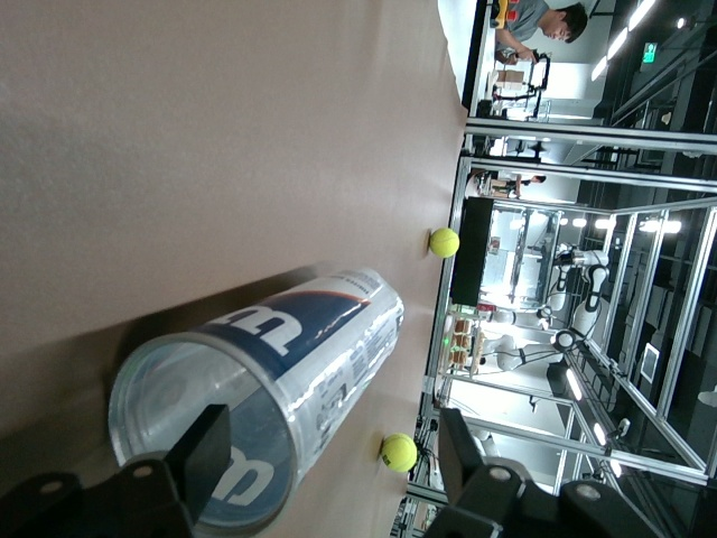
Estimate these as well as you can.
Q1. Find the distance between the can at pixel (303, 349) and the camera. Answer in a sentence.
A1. The can at pixel (303, 349) appears at a camera distance of 17.0 cm.

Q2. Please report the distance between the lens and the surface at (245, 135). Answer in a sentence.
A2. Looking through the camera, the surface at (245, 135) is about 21.4 cm away.

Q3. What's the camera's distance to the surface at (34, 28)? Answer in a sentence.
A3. The depth of the surface at (34, 28) is 11.3 cm.

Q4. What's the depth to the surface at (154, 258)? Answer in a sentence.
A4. The surface at (154, 258) lies at roughly 16.8 cm from the camera.

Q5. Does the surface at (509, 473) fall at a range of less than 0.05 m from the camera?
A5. no

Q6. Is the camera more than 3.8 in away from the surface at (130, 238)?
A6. yes

